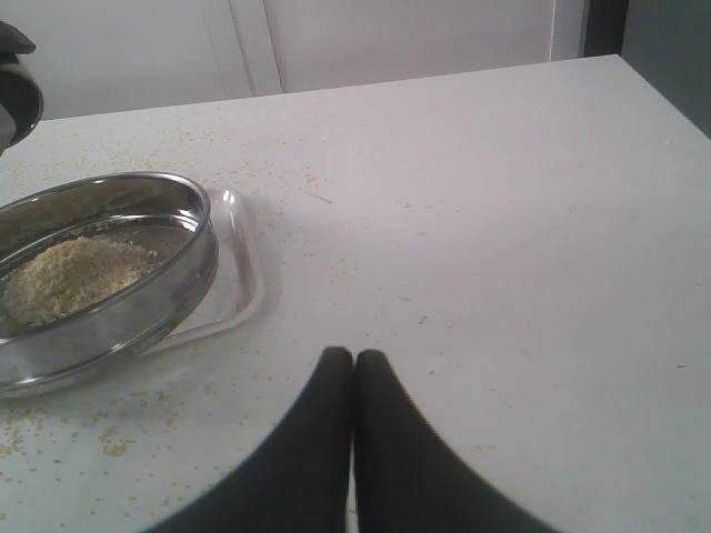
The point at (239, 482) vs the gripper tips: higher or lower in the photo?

Lower

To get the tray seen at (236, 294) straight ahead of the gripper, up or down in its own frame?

down

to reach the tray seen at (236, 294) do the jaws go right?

No

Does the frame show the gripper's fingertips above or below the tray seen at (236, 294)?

Below

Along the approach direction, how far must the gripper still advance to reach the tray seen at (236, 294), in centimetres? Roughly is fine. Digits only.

26

